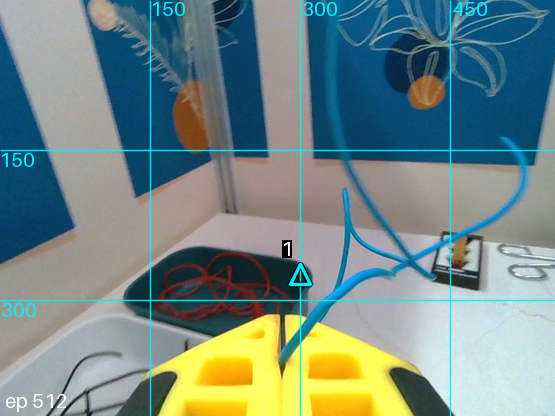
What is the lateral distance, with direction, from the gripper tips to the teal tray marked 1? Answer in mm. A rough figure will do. From here, 28 mm to the right.
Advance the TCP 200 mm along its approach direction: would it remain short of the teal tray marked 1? yes
